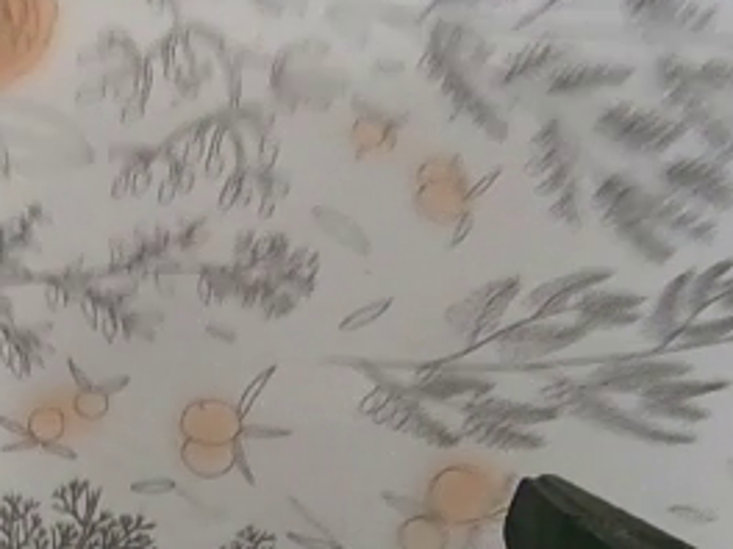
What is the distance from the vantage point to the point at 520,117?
0.238 m

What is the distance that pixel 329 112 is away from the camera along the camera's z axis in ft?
0.758

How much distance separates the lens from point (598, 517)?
0.129 m

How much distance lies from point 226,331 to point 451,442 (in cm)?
4.7

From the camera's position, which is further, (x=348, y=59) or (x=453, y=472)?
(x=348, y=59)

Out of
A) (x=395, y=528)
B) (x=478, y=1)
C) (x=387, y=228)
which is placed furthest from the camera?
(x=478, y=1)

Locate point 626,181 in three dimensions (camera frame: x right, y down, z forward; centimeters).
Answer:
(5.2, -1.8, 23.6)

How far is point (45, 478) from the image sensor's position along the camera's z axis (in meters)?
0.192

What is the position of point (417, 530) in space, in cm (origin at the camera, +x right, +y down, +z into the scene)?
(0.9, 4.7, 20.0)

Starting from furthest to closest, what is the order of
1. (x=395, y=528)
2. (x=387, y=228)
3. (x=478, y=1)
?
(x=478, y=1) → (x=387, y=228) → (x=395, y=528)

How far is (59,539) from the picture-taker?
18.8 cm

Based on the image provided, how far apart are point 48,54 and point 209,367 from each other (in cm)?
7.7

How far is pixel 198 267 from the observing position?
213 mm

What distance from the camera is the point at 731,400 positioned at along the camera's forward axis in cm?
22.1

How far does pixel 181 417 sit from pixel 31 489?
31 millimetres

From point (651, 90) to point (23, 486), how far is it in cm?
15.3

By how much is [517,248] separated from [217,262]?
2.35 inches

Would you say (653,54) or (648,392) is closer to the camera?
(648,392)

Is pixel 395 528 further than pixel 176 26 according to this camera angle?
No

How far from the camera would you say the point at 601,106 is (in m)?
0.242

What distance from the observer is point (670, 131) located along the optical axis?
0.242 meters

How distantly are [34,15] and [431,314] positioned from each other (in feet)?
0.344

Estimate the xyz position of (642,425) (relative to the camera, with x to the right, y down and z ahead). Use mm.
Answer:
(51, 29, 216)
